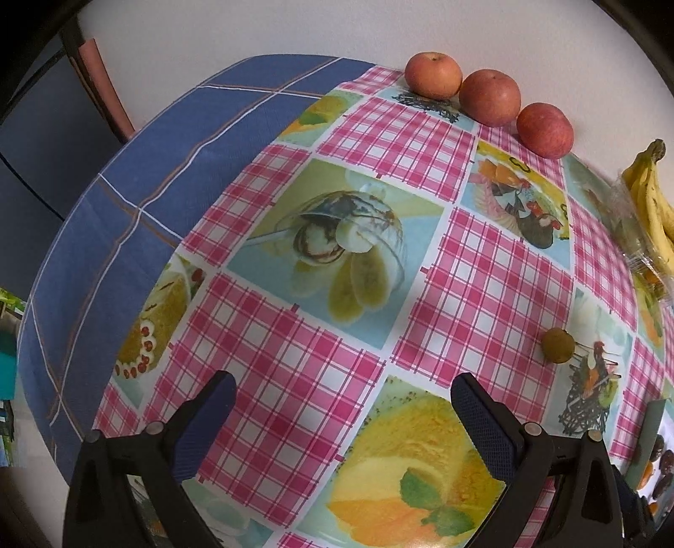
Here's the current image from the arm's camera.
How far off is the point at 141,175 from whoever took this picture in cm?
21 centimetres
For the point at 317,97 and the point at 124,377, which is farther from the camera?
the point at 317,97
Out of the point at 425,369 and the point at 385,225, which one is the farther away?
the point at 385,225
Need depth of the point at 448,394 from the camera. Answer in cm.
13 centimetres
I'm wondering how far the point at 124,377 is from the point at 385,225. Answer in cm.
23 centimetres
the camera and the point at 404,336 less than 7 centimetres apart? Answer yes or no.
no
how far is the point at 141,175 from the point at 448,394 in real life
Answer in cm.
36 centimetres
